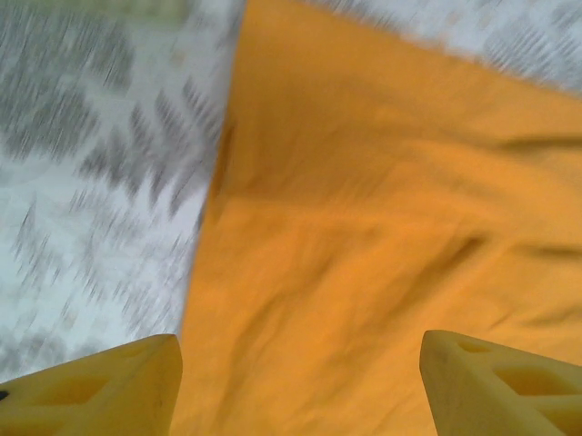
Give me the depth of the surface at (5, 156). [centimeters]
about 21.0 cm

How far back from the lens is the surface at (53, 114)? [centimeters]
about 21.8 cm

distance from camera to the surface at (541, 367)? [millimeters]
about 70 mm

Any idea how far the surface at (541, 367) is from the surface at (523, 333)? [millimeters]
about 232 mm

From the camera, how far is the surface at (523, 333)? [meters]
about 0.260 m

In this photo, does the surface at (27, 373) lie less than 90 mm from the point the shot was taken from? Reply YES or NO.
NO

